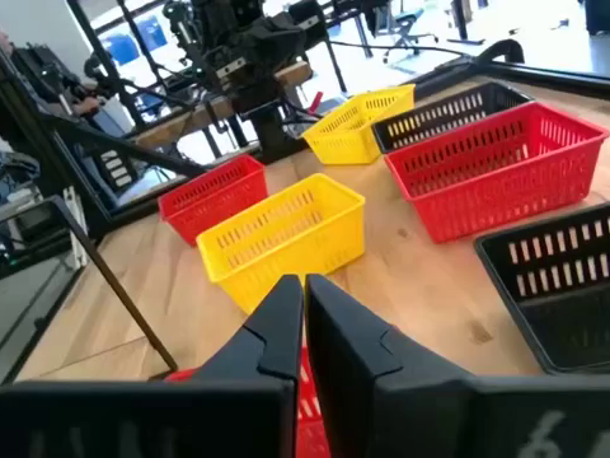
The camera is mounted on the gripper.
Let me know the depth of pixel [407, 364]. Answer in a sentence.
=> It's about 64 mm away.
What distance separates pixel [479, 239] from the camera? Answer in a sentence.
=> It's about 280 mm away.
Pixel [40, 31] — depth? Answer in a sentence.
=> That's 2761 mm.
